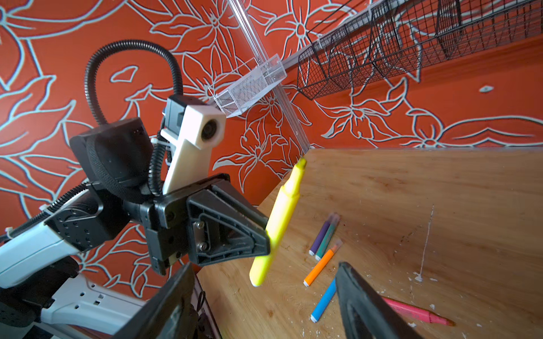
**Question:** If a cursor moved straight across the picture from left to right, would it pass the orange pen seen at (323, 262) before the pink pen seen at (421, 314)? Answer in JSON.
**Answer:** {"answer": "yes"}

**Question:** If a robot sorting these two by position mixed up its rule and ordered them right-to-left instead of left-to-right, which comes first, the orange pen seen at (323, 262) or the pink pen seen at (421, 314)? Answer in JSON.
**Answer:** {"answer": "the pink pen"}

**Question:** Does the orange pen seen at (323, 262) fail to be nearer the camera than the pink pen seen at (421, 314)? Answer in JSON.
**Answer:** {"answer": "yes"}

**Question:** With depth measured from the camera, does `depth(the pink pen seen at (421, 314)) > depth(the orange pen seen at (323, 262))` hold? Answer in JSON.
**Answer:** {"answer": "no"}

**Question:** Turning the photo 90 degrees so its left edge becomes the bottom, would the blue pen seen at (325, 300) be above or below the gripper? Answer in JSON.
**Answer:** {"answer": "above"}

